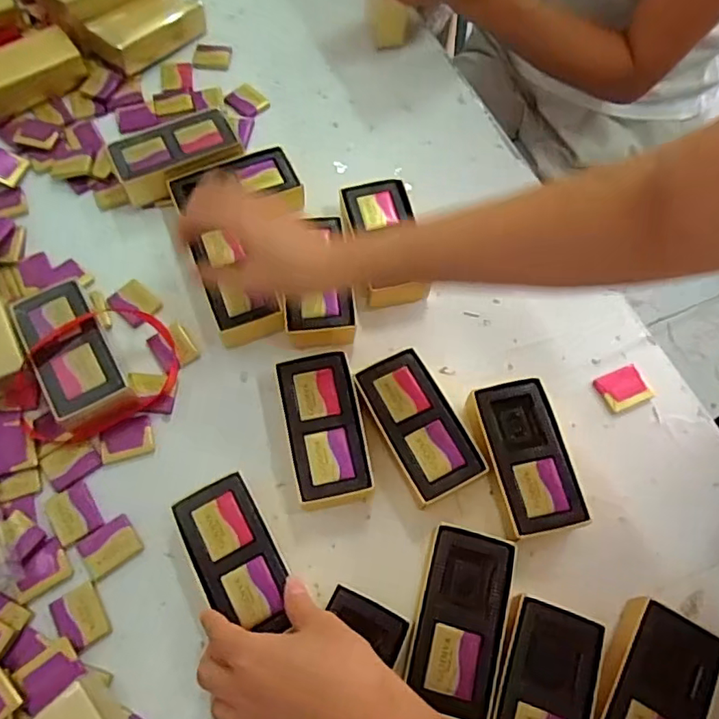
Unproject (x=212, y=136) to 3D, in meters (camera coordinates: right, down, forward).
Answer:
(-0.139, -0.209, 0.522)

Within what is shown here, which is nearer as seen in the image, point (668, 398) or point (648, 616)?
point (648, 616)

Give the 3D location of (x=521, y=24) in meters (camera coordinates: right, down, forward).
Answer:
(0.168, -0.349, 0.594)

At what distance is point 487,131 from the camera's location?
591 mm

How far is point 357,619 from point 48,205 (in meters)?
0.470

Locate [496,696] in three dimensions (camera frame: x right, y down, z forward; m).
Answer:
(0.087, 0.213, 0.343)

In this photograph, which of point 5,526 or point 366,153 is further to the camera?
point 366,153

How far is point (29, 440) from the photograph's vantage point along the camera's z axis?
417 mm

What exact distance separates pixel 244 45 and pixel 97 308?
14.05 inches

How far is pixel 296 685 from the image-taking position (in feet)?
0.917

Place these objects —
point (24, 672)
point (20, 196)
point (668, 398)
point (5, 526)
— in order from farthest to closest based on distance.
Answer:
1. point (20, 196)
2. point (668, 398)
3. point (5, 526)
4. point (24, 672)

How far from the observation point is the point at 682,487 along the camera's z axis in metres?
0.434

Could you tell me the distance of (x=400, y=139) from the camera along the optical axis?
0.584m

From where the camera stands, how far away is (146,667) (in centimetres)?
36.4

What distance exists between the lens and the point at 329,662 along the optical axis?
284 mm

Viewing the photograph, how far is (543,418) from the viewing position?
1.394 feet

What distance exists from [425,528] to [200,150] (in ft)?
1.278

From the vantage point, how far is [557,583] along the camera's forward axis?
0.399 metres

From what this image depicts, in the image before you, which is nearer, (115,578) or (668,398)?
(115,578)

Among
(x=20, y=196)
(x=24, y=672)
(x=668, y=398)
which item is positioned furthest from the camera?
(x=20, y=196)

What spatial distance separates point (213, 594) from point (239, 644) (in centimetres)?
6.0

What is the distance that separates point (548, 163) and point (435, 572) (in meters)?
0.585

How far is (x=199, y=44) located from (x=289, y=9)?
0.387 feet
